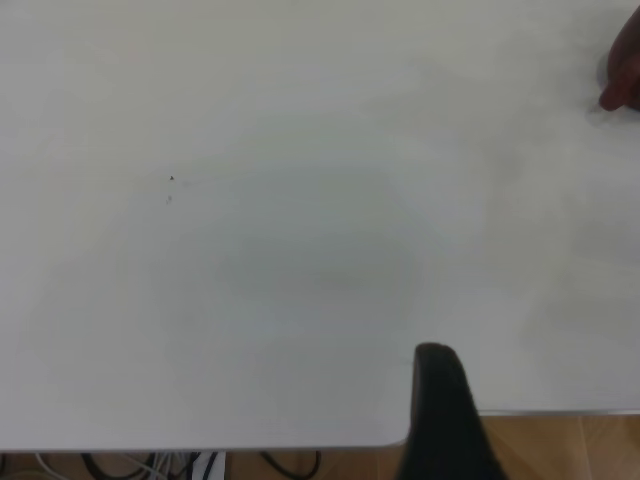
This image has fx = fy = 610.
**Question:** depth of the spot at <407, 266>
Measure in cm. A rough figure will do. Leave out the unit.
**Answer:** 51

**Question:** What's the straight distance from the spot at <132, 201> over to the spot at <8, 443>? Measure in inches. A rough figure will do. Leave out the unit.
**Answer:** 8

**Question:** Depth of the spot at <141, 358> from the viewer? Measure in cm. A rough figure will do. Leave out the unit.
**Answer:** 48

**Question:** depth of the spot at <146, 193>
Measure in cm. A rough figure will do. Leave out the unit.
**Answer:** 55

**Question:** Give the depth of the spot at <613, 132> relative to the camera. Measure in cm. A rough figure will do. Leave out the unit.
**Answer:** 56

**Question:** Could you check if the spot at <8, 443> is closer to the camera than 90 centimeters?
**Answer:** Yes

